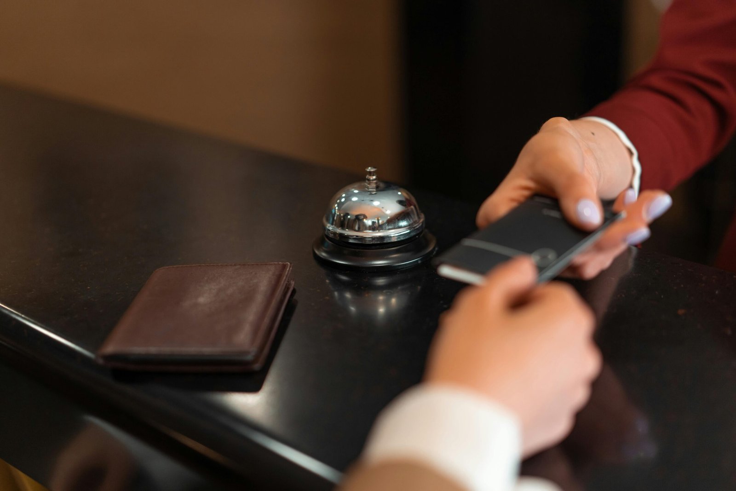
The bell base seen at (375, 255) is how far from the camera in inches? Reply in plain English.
It's 26.5 inches away.
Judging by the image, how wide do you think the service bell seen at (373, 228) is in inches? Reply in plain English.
About 3.1 inches, judging by the image.
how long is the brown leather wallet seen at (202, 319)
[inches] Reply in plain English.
I make the brown leather wallet seen at (202, 319) about 4.7 inches.
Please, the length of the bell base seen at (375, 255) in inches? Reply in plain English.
Roughly 3.3 inches at its longest.
